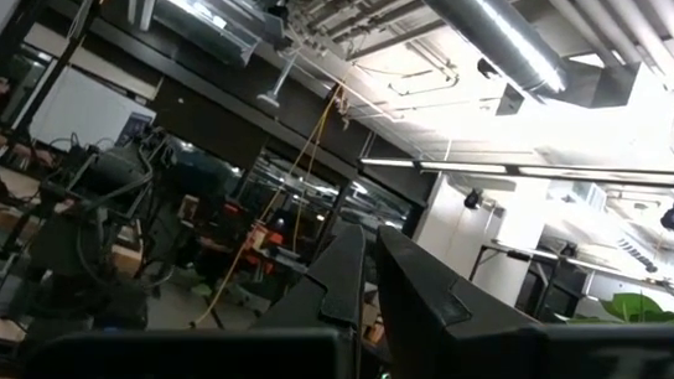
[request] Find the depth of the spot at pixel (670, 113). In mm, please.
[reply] 2193 mm
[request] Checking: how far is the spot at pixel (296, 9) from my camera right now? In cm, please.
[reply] 312.9 cm
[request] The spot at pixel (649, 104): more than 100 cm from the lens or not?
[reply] yes
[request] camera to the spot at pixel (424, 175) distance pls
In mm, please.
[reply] 4474 mm
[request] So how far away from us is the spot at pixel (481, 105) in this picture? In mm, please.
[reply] 3230 mm
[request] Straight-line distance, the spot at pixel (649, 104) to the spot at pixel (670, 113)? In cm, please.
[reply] 13.8 cm
